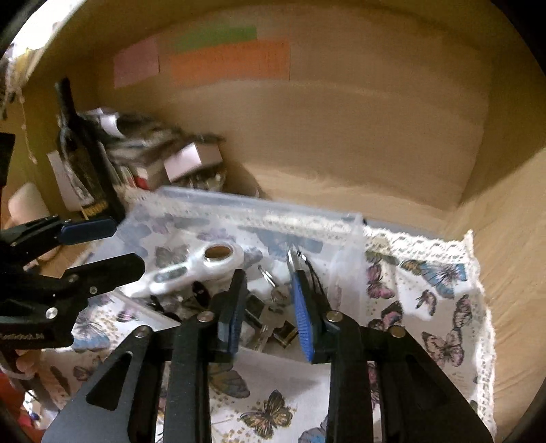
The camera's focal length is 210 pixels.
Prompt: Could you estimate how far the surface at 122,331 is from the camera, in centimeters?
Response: 17.3 cm

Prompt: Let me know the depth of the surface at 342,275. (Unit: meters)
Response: 0.237 m

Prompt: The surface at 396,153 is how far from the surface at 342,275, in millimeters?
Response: 196 mm

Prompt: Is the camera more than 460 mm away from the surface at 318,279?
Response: no

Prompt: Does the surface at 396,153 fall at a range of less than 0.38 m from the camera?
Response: yes

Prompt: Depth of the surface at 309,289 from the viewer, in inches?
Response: 3.9 in

